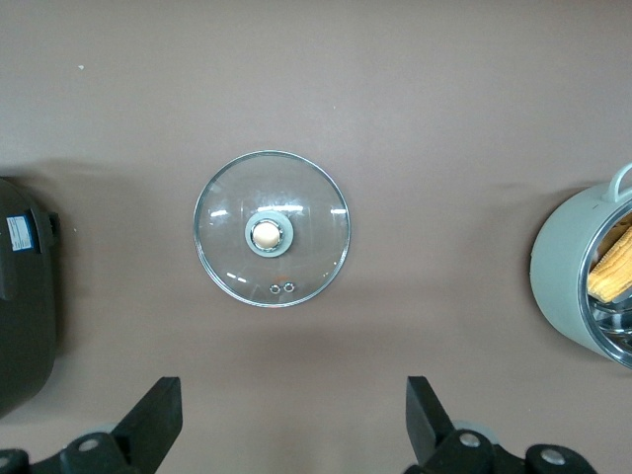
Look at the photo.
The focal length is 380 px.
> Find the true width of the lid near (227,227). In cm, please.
23.9cm
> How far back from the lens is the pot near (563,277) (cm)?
49.0cm
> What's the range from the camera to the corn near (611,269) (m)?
0.510m
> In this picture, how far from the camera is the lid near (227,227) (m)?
0.585m
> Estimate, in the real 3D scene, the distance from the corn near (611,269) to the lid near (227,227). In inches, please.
21.3in
